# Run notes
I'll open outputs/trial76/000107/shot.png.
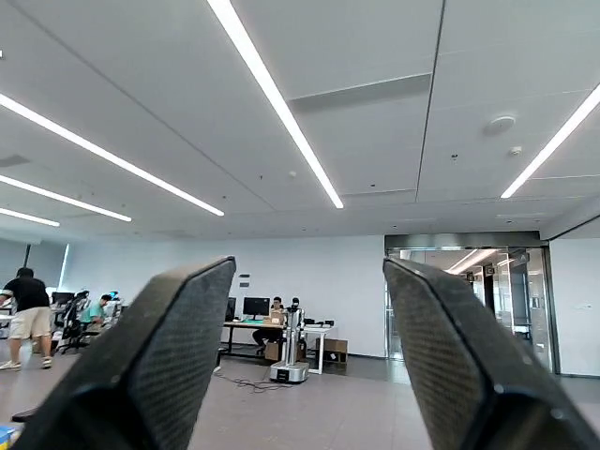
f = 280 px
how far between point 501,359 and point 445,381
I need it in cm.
1.3 cm
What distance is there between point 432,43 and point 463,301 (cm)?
207.9 cm
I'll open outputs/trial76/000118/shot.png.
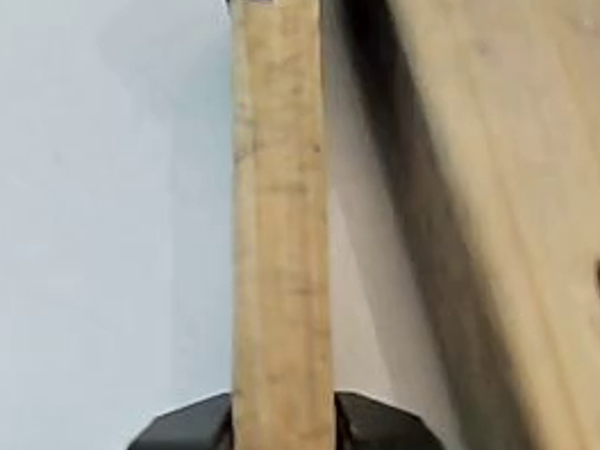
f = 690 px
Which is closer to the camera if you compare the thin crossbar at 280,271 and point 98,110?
The thin crossbar at 280,271
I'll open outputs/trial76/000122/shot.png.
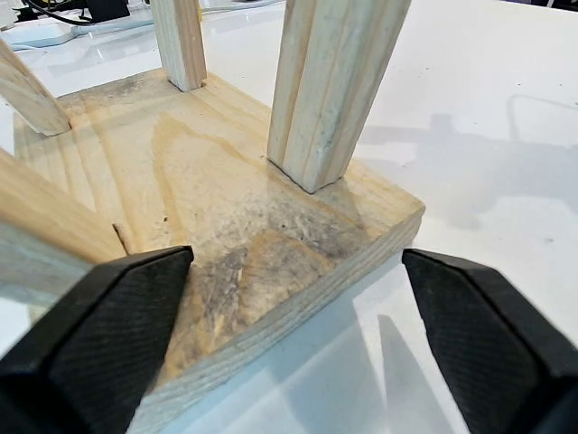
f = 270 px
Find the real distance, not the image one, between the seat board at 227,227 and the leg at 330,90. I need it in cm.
6.4 cm
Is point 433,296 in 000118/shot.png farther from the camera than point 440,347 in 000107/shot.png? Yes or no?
Yes
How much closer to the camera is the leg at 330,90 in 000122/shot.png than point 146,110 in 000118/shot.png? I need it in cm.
2.1 cm
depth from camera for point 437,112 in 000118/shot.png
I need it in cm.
9.4 cm
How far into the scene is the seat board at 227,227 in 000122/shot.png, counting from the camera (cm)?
11.1 cm
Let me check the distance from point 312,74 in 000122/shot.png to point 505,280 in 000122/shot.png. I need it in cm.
8.8 cm
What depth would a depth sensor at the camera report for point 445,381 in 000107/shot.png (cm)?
6.0 cm
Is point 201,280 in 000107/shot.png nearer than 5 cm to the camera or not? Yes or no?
No
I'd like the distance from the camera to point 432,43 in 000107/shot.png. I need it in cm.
163.2 cm
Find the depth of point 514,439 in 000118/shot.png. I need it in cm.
7.9 cm
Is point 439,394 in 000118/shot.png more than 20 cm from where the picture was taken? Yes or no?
No
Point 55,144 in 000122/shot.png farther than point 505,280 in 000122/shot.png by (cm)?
9.6 cm
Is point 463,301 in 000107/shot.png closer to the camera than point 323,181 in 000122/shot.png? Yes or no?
Yes
